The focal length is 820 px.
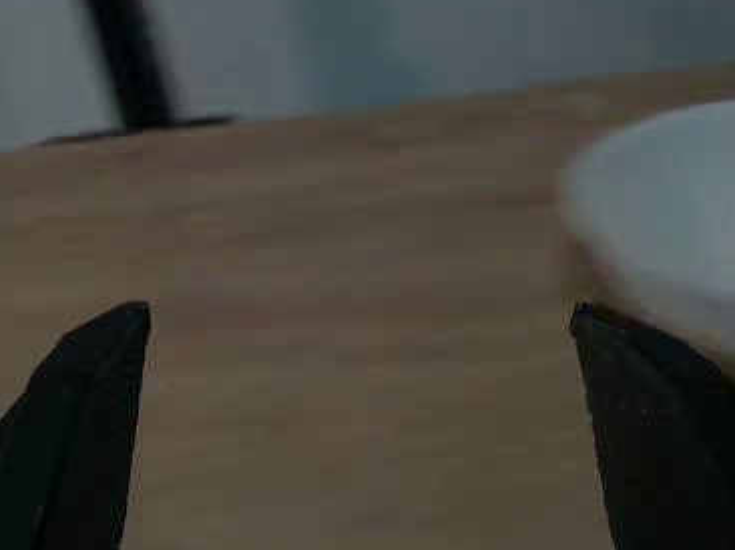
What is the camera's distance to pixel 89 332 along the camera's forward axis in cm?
9.4

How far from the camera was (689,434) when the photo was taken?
83mm

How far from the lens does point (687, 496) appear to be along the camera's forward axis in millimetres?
83

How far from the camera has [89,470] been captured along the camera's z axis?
78 mm

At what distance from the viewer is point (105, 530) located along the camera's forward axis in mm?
83

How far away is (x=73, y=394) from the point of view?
3.11 inches

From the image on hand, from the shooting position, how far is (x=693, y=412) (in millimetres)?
85

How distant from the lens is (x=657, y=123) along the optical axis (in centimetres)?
36.4

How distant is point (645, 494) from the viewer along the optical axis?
3.60 inches

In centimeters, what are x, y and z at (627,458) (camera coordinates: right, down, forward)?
(2.9, 2.0, 9.6)
